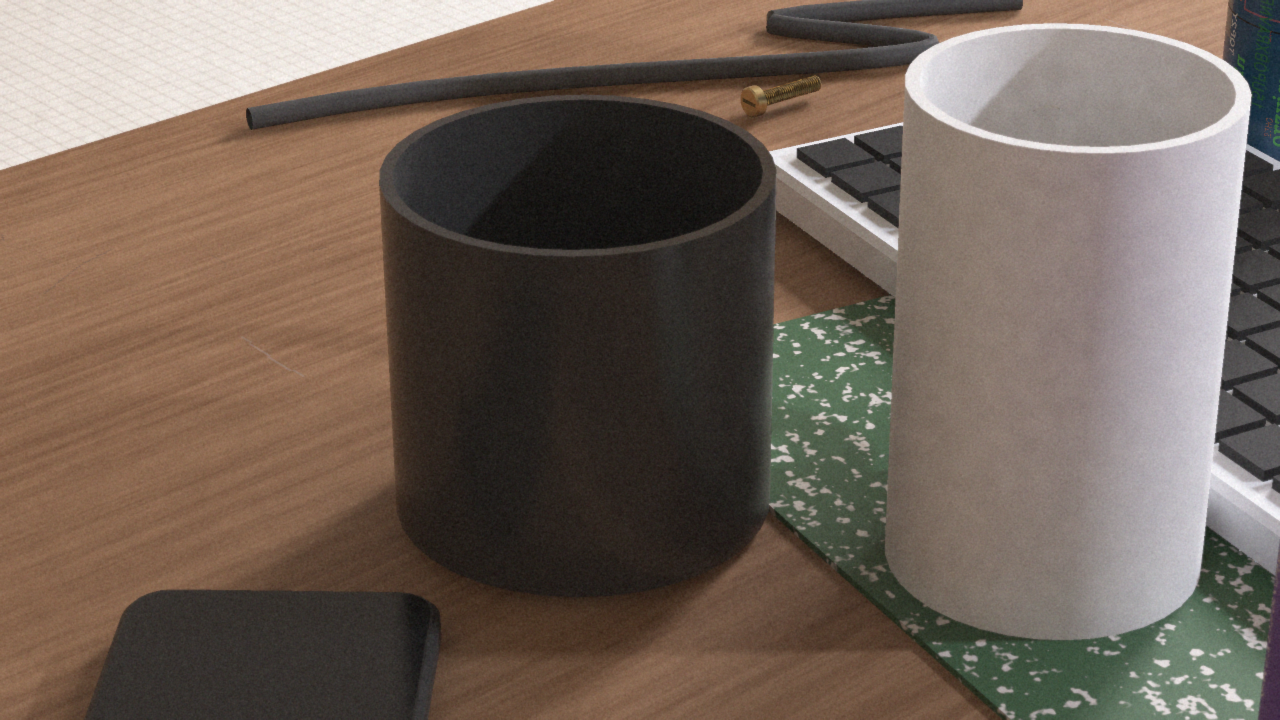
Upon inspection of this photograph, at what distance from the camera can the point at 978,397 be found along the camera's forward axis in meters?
0.565

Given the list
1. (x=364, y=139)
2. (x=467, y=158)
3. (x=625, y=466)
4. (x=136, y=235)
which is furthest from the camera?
(x=364, y=139)

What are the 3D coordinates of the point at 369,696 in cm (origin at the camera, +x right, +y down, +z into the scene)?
(-5.5, 6.8, 55.7)

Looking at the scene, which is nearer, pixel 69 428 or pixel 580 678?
pixel 580 678

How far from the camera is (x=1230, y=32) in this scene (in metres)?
0.788

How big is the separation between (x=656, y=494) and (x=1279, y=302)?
0.620 feet

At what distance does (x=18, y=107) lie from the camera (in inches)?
105.37

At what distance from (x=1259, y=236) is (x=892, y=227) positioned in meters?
0.096

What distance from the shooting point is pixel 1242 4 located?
77.8 centimetres

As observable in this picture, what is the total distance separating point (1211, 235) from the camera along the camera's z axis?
552mm

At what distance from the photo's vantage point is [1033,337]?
0.553 m

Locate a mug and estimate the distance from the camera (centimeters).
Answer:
(1060, 324), 55.0 centimeters

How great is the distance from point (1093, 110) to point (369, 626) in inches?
7.58

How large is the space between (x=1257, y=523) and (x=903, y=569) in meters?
0.079

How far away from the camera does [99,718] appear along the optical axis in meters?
0.550

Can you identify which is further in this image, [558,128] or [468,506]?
[558,128]

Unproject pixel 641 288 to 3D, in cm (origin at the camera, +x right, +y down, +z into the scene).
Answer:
(0.0, -1.5, 56.8)

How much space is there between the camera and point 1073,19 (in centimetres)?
91.8
